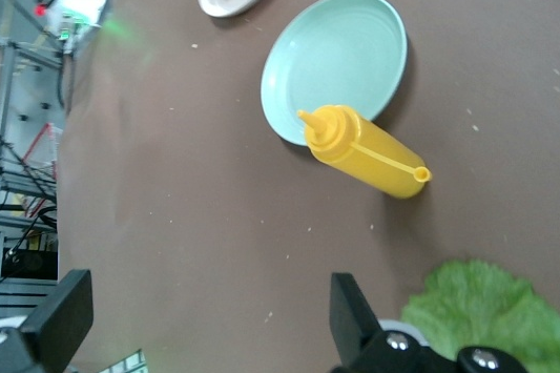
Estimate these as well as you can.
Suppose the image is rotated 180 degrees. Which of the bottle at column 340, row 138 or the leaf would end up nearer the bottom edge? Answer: The bottle
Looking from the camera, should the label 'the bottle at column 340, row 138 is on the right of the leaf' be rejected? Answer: Yes
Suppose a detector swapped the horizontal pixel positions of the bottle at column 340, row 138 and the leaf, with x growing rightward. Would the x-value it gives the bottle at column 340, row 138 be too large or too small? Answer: Too large
